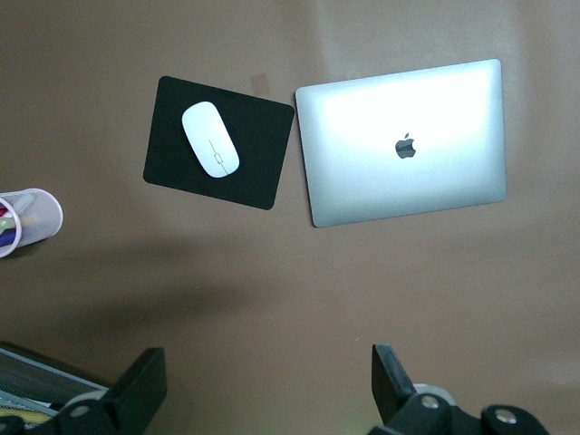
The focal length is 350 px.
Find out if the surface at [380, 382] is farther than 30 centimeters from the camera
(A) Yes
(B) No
(B)
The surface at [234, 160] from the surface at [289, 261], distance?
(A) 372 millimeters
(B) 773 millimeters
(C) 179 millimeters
(C)
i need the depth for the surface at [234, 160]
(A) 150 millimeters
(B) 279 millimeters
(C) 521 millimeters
(C)
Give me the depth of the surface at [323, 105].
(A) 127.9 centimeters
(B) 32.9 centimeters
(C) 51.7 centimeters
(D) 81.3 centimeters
(C)
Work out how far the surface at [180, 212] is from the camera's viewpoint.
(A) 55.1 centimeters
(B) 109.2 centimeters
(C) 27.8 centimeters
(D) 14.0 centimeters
(A)
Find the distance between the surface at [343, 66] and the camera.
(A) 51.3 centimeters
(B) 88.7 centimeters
(A)
